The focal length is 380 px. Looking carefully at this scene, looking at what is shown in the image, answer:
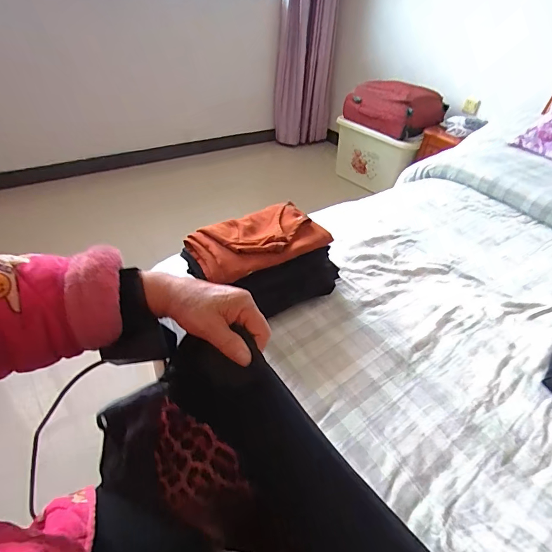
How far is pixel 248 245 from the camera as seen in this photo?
28.29 inches

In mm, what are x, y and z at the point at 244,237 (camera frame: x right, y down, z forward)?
(-62, -76, 744)

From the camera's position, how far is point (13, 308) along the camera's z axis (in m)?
0.329

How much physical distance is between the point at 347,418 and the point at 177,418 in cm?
33.0

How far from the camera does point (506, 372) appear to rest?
70.4 centimetres

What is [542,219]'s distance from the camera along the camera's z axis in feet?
4.085

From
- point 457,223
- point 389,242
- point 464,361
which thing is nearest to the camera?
point 464,361

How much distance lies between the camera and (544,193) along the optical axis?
1.276 meters

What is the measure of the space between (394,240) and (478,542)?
0.717 meters

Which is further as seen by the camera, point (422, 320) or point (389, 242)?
point (389, 242)

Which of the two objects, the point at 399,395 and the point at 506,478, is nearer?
the point at 506,478

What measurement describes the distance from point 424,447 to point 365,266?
17.93 inches

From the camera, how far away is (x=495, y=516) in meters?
0.506

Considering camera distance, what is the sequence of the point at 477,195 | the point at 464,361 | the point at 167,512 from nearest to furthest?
the point at 167,512 → the point at 464,361 → the point at 477,195

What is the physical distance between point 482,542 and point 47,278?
1.959 feet

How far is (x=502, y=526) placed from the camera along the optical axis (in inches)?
19.57

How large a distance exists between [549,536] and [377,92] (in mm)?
2455

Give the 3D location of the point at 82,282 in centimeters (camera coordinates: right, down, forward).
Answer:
(-17.5, 0.5, 34.2)

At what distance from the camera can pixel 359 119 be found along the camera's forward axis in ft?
8.586

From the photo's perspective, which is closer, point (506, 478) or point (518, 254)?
point (506, 478)

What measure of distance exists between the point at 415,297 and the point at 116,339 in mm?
688

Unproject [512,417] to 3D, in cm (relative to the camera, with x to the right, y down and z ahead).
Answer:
(39.4, 23.6, 62.7)

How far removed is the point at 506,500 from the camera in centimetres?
52.3
